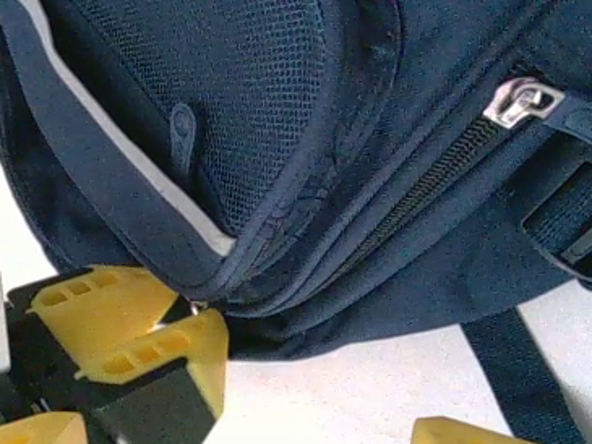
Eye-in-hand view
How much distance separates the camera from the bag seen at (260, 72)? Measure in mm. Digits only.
174
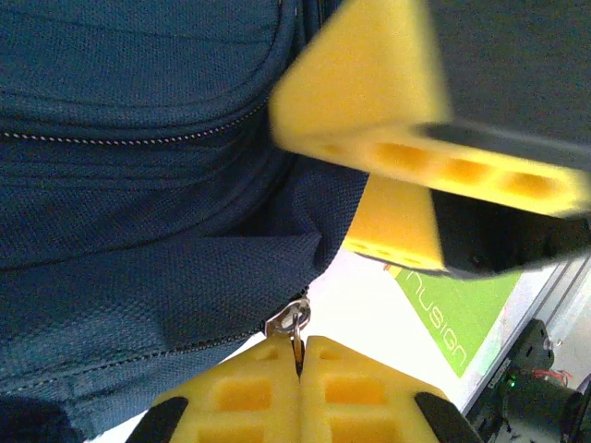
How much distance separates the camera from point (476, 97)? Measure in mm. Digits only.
54
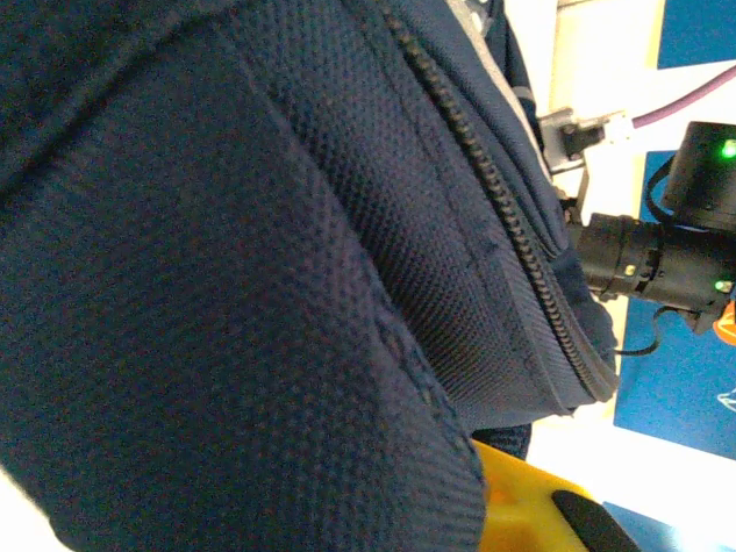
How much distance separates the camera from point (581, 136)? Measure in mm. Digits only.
293
